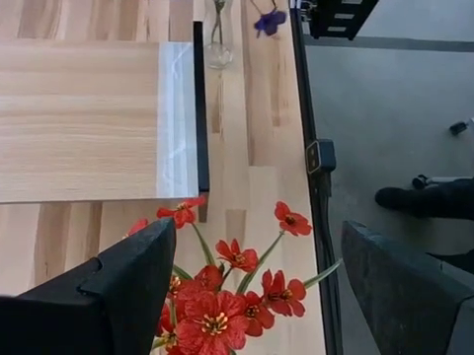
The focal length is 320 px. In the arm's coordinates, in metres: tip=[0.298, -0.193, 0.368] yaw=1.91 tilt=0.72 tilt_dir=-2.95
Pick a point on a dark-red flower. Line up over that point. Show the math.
Dark-red flower: pixel (242, 259)
Spot straight below the gripper: (211, 285)
Offset right in the image ≈ 0.011 m
Offset up in the image ≈ 0.007 m
Image right, in the arm's axes = (cos(yaw), sin(yaw)) = (cos(1.91), sin(1.91)) = (-0.333, 0.943)
Image up, in the arm's axes = (-sin(yaw), cos(yaw)) = (-0.943, -0.333)
Move = offset right * image right + offset up * image up = 0.011 * (-0.333, 0.943) + 0.007 * (-0.943, -0.333) = (-0.010, 0.008) m
Target = tip + move = (0.298, -0.193) + (-0.010, 0.008) = (0.288, -0.185) m
Distance to move = sqrt((-0.010)^2 + 0.008^2) = 0.013 m
Lined up to begin with (within 0.02 m)? 0.013 < 0.02, so yes
